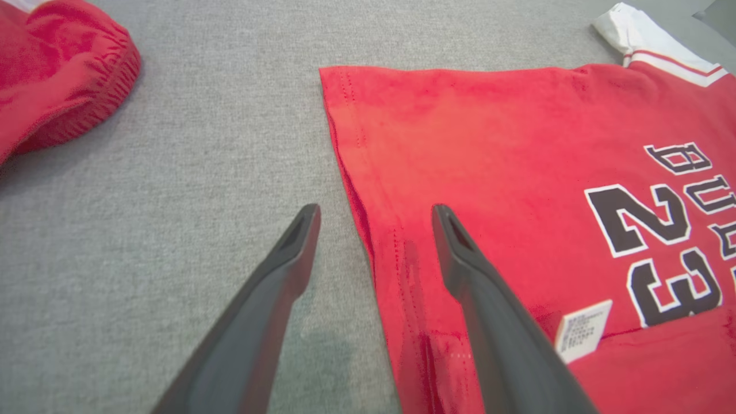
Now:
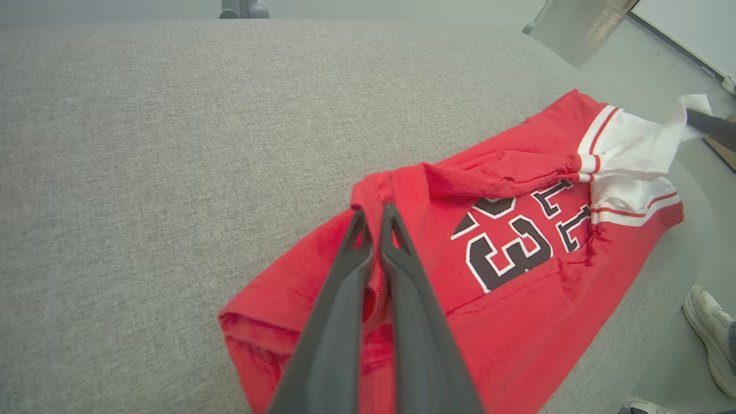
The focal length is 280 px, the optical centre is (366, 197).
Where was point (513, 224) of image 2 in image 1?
[683, 256]
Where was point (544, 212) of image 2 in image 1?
[721, 250]
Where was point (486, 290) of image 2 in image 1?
[644, 324]
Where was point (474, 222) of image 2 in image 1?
[641, 242]
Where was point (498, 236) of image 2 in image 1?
[665, 266]
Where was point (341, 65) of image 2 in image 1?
[502, 31]
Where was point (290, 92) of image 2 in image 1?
[449, 54]
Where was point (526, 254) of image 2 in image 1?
[694, 295]
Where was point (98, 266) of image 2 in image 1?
[267, 198]
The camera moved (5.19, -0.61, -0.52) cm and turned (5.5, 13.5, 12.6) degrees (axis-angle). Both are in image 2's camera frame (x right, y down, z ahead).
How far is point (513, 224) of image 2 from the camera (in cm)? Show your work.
Same point in image 1: (683, 256)
Lens distortion: too large to triangulate
Depth: about 21.6 cm
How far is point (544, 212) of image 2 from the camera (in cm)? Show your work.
Same point in image 1: (721, 250)
Lens distortion: too large to triangulate
Depth: about 23.4 cm
